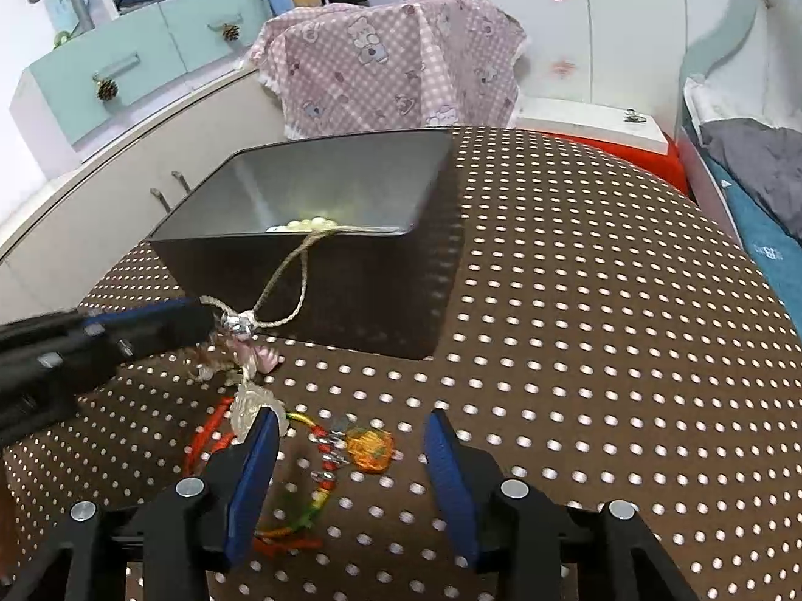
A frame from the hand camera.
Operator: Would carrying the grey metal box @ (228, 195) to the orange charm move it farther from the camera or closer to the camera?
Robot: closer
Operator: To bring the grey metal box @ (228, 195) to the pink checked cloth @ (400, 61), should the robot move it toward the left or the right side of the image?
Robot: right
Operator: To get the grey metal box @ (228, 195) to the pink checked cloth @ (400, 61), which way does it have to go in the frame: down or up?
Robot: up
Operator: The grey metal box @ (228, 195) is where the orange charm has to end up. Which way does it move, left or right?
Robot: left
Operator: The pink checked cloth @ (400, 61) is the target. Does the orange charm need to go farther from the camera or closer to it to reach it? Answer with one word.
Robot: farther
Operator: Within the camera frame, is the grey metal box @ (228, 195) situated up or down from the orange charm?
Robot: up
